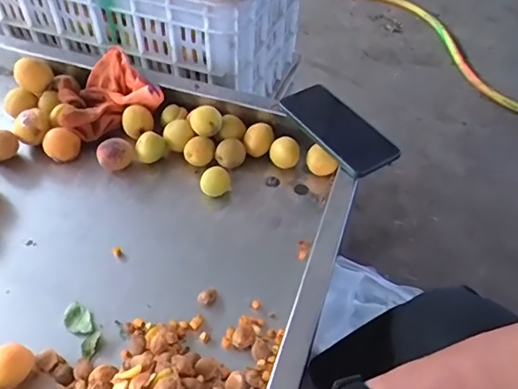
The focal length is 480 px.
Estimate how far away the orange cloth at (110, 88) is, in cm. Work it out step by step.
Edges: (58, 123), (141, 75)
Real size: about 13.8 cm
Size in pixels = sqrt((141 - 58)^2 + (123 - 75)^2) = 96 px
Distance = focal length * real size / size in pixels = 480 * 13.8 / 96 = 69.0 cm
